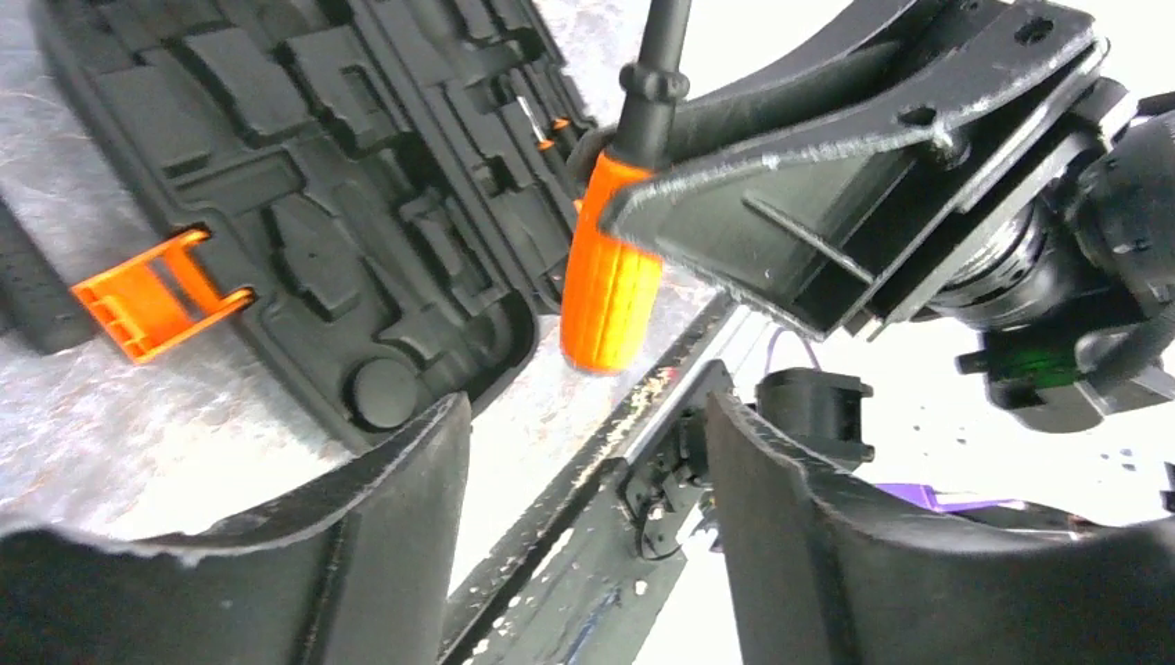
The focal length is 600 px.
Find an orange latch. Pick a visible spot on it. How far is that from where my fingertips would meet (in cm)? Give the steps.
Where the fingertips would meet: pixel (589, 409), depth: about 14.9 cm
Orange latch: pixel (148, 317), depth: about 24.1 cm
Forward = object depth - fingertip depth = 24.1 - 14.9 = 9.2 cm
Right of the fingertips: about -18.0 cm
Down from the fingertips: about -2.5 cm
Total distance = sqrt(forward^2 + right^2 + down^2) = sqrt(9.2^2 + (-18.0)^2 + (-2.5)^2) = 20.4 cm
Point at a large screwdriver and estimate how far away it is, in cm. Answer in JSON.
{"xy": [614, 273], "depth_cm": 14.9}
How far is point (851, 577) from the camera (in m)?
0.07
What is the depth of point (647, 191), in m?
0.14
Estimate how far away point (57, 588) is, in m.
0.04
